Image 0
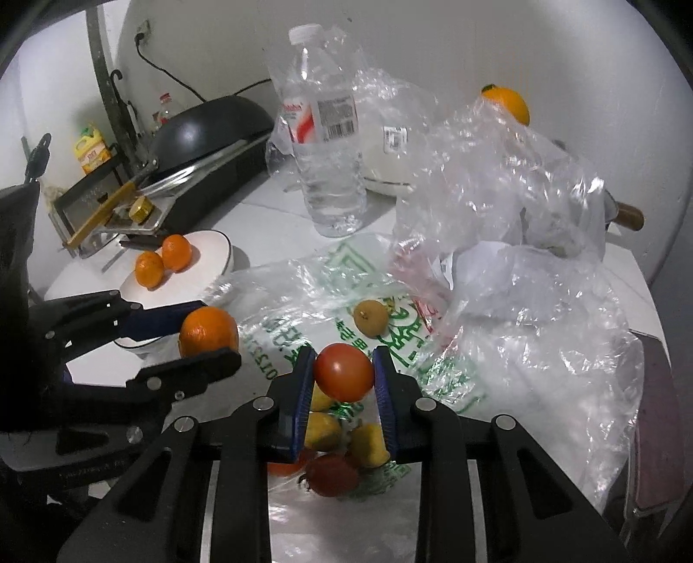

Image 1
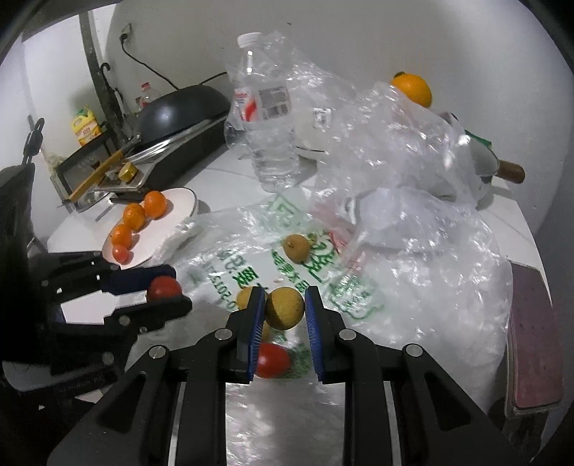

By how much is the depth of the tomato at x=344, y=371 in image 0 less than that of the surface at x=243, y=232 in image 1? 142 millimeters.
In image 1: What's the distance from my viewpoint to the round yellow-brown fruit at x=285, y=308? Approximately 111 millimeters.
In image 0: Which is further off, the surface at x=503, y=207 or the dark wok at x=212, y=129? The dark wok at x=212, y=129.
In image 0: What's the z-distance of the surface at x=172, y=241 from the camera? Approximately 269 millimeters.
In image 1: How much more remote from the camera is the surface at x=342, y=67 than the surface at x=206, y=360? Approximately 347 millimeters.
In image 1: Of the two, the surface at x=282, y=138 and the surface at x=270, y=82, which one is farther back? The surface at x=282, y=138.
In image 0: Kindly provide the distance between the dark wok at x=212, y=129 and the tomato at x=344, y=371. Approximately 484 millimeters.
